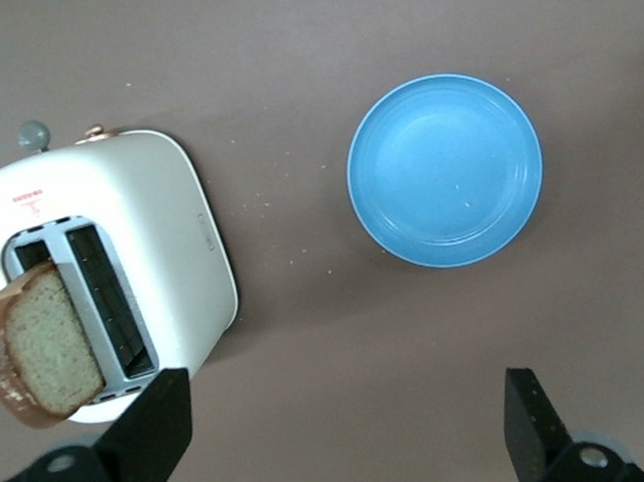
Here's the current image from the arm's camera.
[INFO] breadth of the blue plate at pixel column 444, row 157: 19.9 centimetres.
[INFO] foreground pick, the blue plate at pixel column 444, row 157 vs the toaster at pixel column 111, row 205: The toaster.
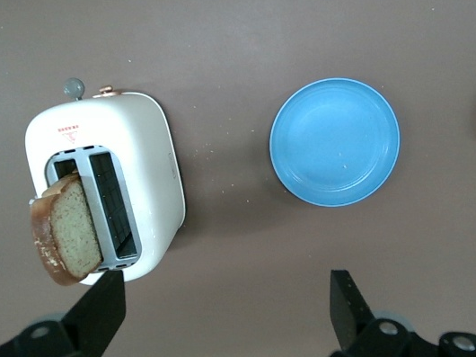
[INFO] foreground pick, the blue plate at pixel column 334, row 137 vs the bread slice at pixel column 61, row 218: The bread slice.
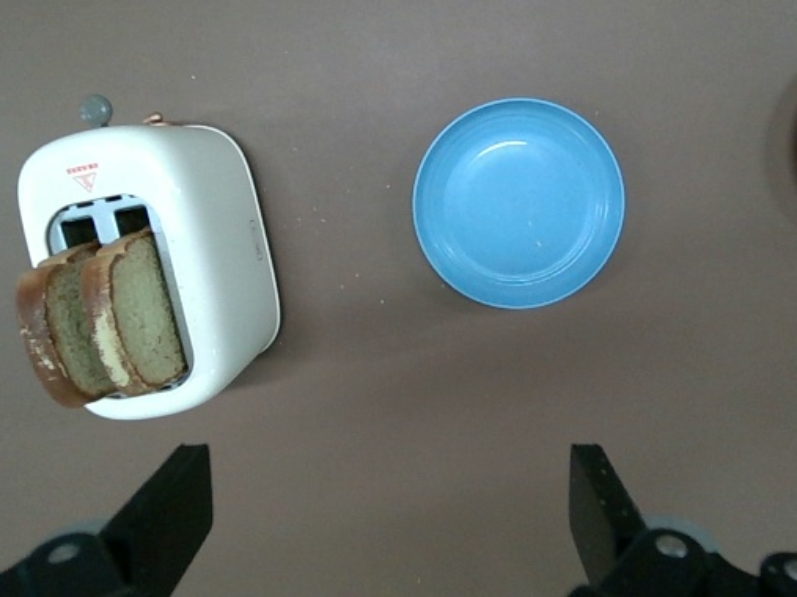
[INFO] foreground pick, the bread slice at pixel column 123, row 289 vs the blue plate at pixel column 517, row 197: The bread slice.
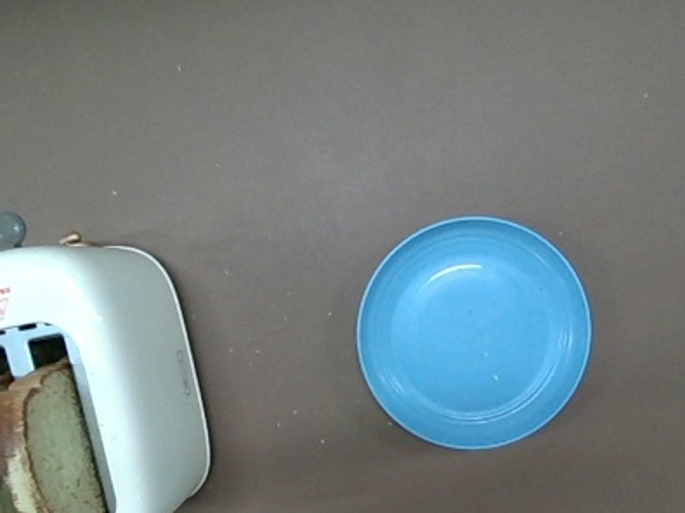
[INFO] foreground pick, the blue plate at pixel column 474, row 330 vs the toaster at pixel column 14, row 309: The toaster.
